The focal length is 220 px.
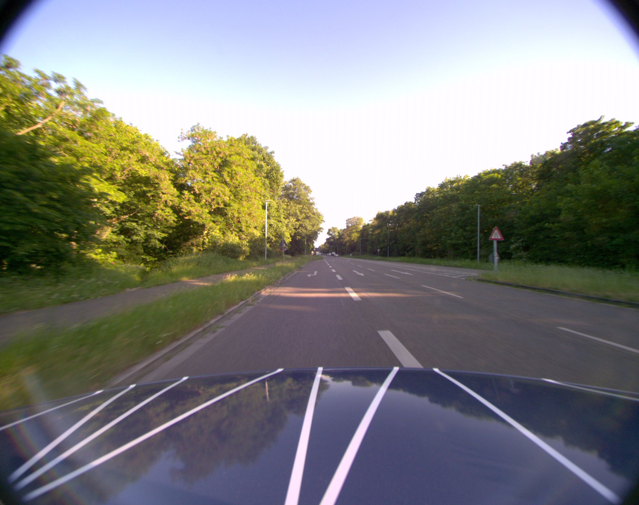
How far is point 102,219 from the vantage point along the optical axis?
31.5 feet

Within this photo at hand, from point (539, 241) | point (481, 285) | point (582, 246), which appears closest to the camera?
point (481, 285)

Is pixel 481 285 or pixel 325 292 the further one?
pixel 481 285

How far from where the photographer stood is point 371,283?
12.4 metres

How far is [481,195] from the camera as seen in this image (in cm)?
3379

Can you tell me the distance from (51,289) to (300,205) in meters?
47.3

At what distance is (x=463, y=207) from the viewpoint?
35404mm

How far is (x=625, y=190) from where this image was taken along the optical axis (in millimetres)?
17077

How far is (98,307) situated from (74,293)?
1.48 meters

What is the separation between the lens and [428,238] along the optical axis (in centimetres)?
4332

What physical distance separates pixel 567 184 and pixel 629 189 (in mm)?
9274

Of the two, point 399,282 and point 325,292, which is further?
point 399,282

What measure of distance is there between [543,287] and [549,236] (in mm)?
21912

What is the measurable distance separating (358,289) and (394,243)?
5816cm

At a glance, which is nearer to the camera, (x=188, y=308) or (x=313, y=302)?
(x=188, y=308)

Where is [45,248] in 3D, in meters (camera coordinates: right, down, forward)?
(-8.53, -0.20, 6.94)

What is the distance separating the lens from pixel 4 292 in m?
5.66

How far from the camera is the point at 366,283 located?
486 inches

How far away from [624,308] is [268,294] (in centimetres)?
1103

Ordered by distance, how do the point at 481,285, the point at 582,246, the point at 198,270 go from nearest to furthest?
1. the point at 481,285
2. the point at 198,270
3. the point at 582,246

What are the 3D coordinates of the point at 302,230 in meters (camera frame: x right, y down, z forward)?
(-4.32, -5.95, 53.76)

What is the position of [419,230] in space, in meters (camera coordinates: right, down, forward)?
(24.12, -5.96, 54.89)

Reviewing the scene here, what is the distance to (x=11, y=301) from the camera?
5675 millimetres
